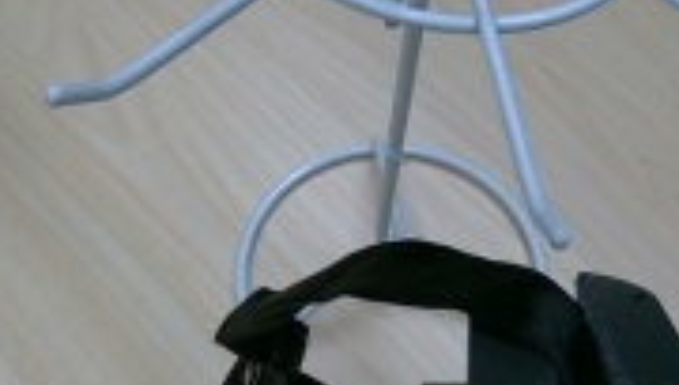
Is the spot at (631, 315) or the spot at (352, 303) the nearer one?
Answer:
The spot at (631, 315)
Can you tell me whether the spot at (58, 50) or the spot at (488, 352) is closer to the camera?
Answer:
The spot at (488, 352)
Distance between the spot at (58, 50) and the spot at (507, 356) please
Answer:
37.1 cm
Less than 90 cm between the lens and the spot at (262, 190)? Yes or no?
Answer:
Yes
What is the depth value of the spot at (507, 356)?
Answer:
8.8 cm
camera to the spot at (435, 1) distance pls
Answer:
44.5 cm
